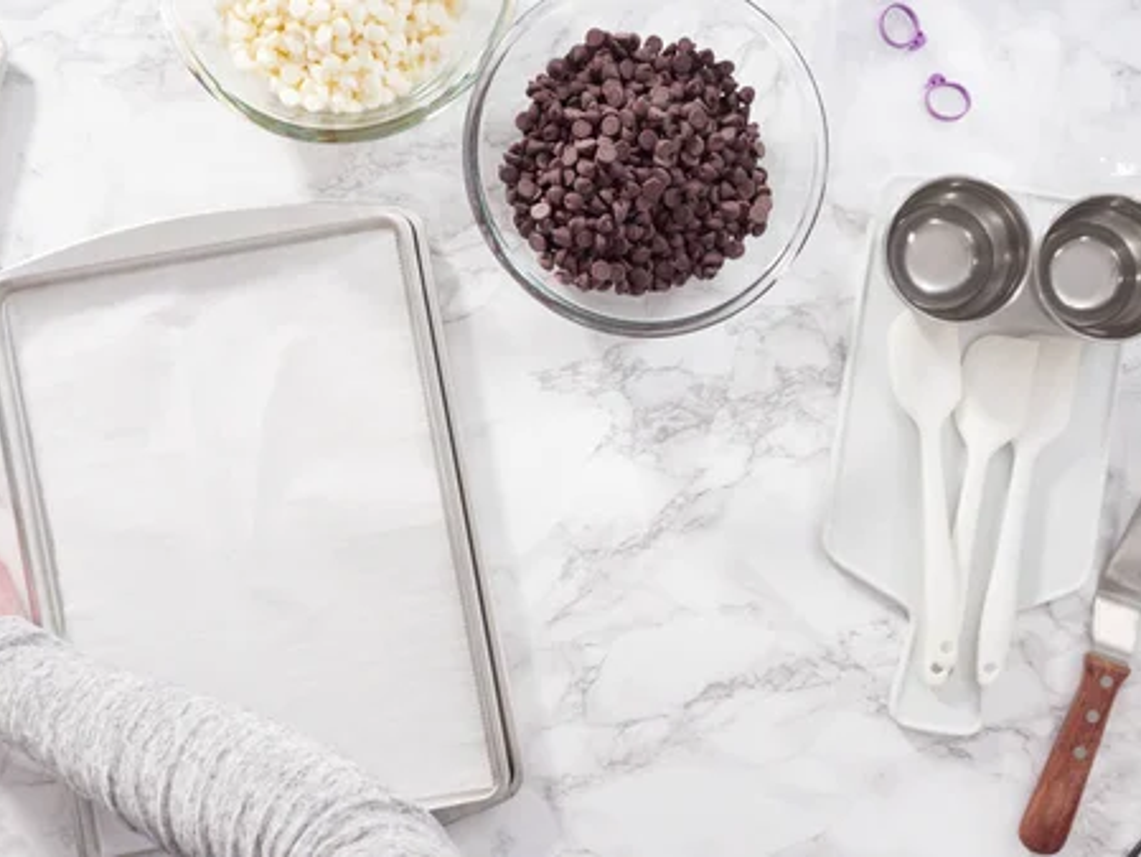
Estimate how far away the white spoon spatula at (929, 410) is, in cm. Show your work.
Edge pixels: (908, 309), (947, 678)
Actual size ≈ 30.1 cm
Size in the image = √((947 - 908)² + (678 - 309)²) = 371 px
Focal length ≈ 1240 px
Distance from the camera = focal length × actual size / size in the image = 1240 × 30.1 / 371 = 100.6 cm
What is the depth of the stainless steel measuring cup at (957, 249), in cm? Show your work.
Edge pixels: (884, 249), (1031, 249)
Actual size ≈ 12.0 cm
Size in the image = 1031 - 884 = 147 px
Distance from the camera = focal length × actual size / size in the image = 1240 × 12.0 / 147 = 101.2 cm
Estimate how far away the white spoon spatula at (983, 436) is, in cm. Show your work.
Edge pixels: (1004, 335), (962, 596)
Actual size ≈ 21.2 cm
Size in the image = √((1004 - 962)² + (596 - 335)²) = 264 px
Distance from the camera = focal length × actual size / size in the image = 1240 × 21.2 / 264 = 99.6 cm
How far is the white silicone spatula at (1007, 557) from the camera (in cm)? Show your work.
Edge pixels: (1067, 339), (976, 681)
Actual size ≈ 28.5 cm
Size in the image = √((1067 - 976)² + (681 - 339)²) = 354 px
Distance from the camera = focal length × actual size / size in the image = 1240 × 28.5 / 354 = 99.8 cm
